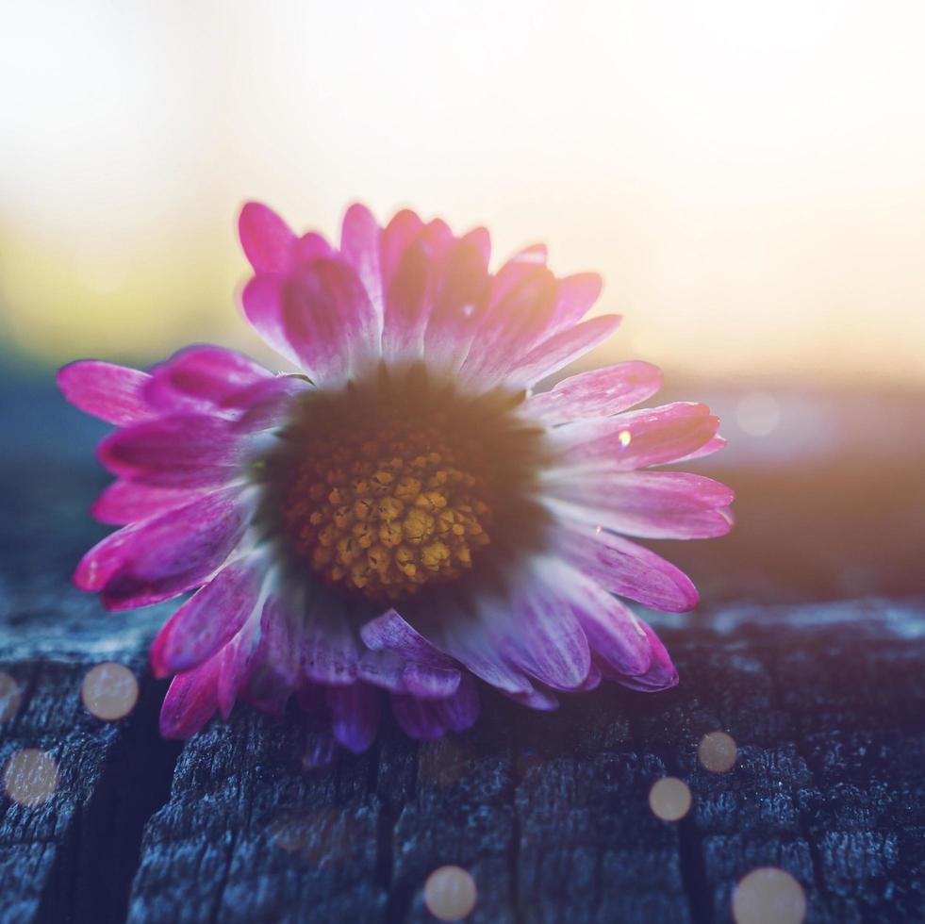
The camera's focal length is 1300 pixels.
### the daisy flower at (393, 490), width
I need it in cm.
2.3

